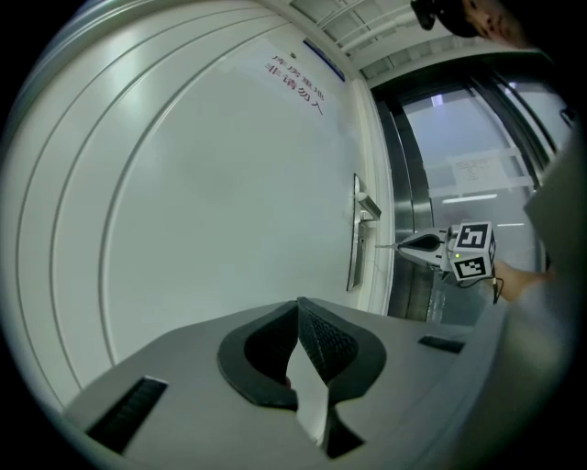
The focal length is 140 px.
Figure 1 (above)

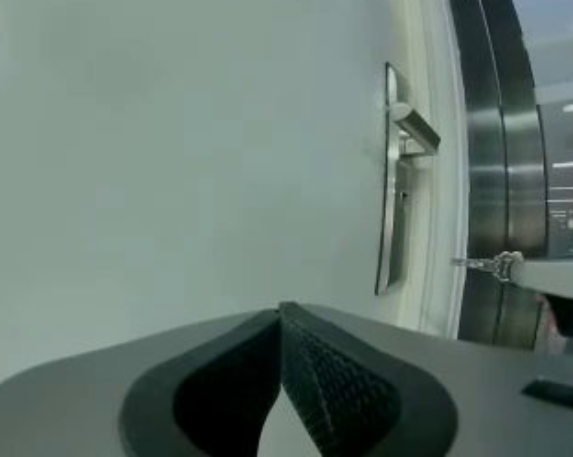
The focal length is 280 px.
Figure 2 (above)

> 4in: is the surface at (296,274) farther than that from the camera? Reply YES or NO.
YES
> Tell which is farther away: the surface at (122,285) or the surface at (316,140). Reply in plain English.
the surface at (316,140)
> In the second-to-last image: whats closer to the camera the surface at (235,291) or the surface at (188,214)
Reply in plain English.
The surface at (188,214).
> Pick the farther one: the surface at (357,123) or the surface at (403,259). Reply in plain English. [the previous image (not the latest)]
The surface at (403,259) lies farther out.
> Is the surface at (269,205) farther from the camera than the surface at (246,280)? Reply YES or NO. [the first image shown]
YES
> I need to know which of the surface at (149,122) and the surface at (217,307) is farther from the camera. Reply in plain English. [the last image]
The surface at (217,307) is farther.
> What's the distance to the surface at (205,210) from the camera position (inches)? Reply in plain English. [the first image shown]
The camera is 5.6in from the surface at (205,210).
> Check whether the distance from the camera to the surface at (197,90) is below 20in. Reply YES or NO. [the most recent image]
YES
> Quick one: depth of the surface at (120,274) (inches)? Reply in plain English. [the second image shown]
Its depth is about 6.1in.
